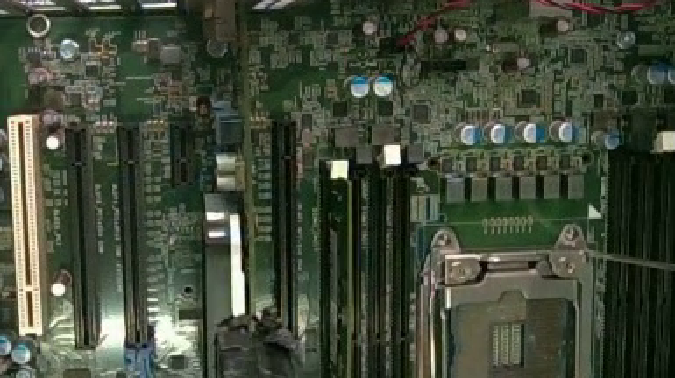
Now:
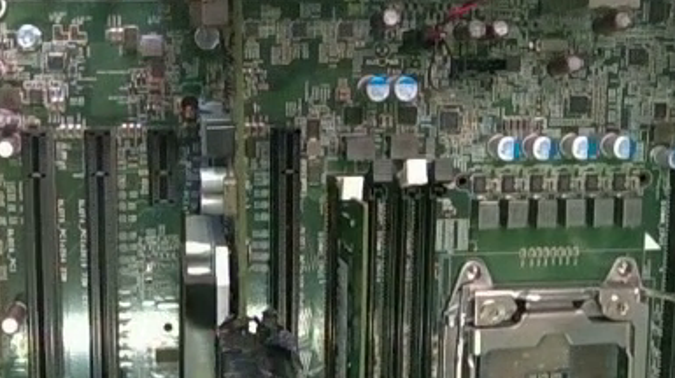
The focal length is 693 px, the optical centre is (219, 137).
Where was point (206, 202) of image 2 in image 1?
[220, 181]
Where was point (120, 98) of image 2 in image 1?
[145, 99]
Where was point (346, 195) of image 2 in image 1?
[334, 175]
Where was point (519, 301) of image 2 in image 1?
[483, 263]
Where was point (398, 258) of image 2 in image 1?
[380, 228]
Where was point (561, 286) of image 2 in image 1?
[518, 249]
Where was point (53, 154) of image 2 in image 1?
[91, 147]
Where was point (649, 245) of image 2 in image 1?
[592, 215]
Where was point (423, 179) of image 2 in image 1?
[398, 161]
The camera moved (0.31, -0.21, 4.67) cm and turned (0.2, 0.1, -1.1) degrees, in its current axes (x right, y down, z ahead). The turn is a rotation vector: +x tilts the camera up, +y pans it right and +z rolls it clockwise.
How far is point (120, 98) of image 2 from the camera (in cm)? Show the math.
In image 1: (145, 99)
Lens distortion: small
Without the rotation = (145, 99) rotated by (-0.2, -0.1, 1.1) degrees = (145, 100)
Shift in x = 145 - 120 = 25 px
Pixels from centre = 145 - 219 = -74 px
Depth = (focal length * move right - pixels from centre * move ahead) / shift = (693 * 0.31 - (-74) * 4.67) / 25 = (214.83 - (-345.58)) / 25 = 560.41 / 25 = 22.4 cm
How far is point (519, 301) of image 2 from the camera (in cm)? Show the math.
In image 1: (483, 263)
Lens distortion: small
Without the rotation = (483, 263) rotated by (-0.2, -0.1, 1.1) degrees = (479, 270)
Shift in x = 479 - 519 = -40 px
Pixels from centre = 479 - 219 = 260 px
Depth = (focal length * move right - pixels from centre * move ahead) / shift = (693 * 0.31 - 260 * 4.67) / (-40) = (214.83 - 1214.2) / (-40) = -999.37 / (-40) = 25.0 cm
